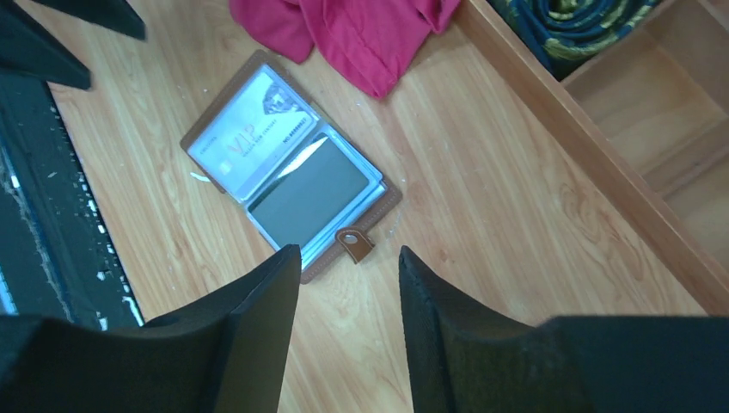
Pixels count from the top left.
To lose sight of the wallet as quickly as possible by panning, which way should the camera go, left or right?
=> right
Suppose the wallet and a cup placed at the exact middle of the image trade positions. Which way does the cup travel, right or left?
=> left
